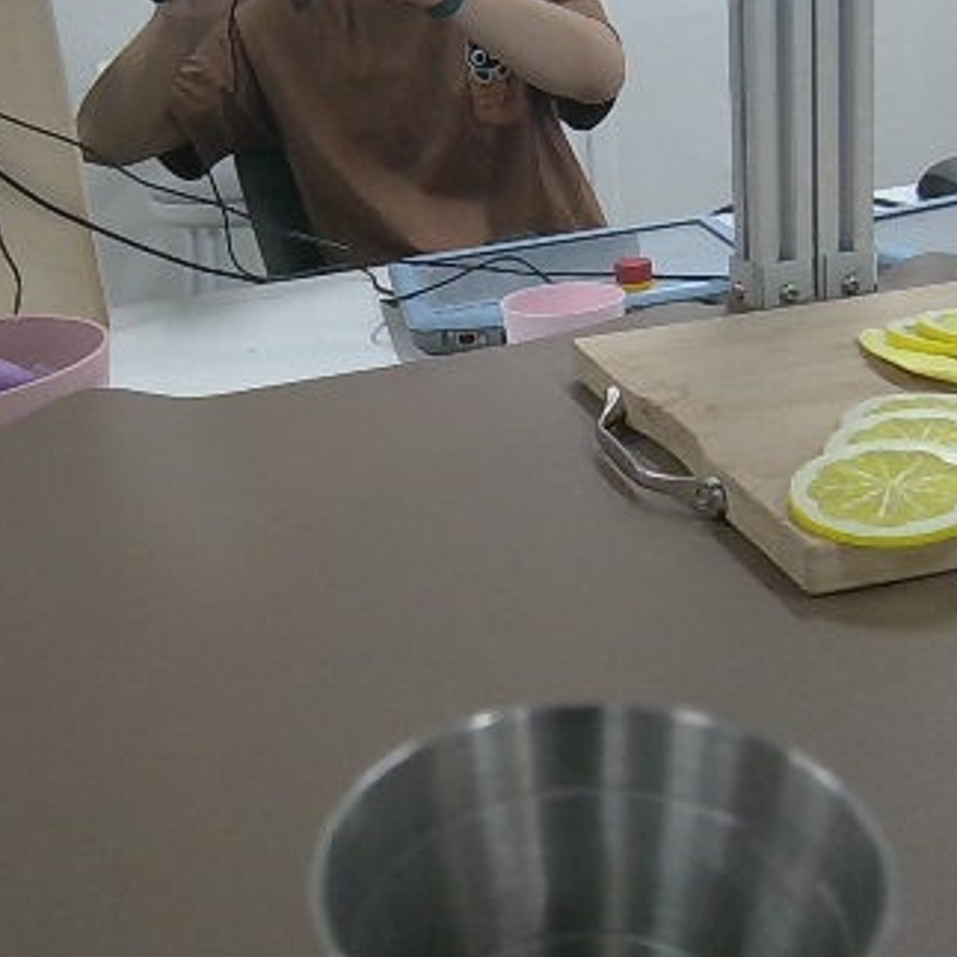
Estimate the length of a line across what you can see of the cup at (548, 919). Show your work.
Real span ≈ 8.4 cm
Edges: (315, 919), (893, 919)
Span in pixels = 893 - 315 = 578 px
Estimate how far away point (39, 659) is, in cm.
40.8
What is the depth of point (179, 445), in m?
0.58
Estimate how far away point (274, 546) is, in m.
0.47
